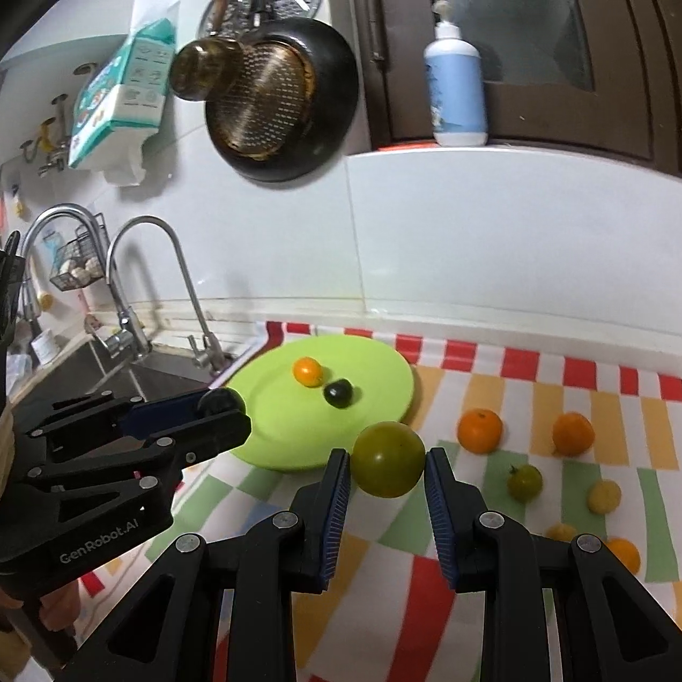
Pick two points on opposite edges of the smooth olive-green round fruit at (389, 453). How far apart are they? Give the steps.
Physical size: about 2.9 cm
Opposite edges: (376, 496), (399, 423)
Size in the image = sqrt((399 - 376)^2 + (496 - 423)^2) = 77 px
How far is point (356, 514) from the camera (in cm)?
23.9
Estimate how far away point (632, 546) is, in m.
0.154
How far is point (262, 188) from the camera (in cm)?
37.1
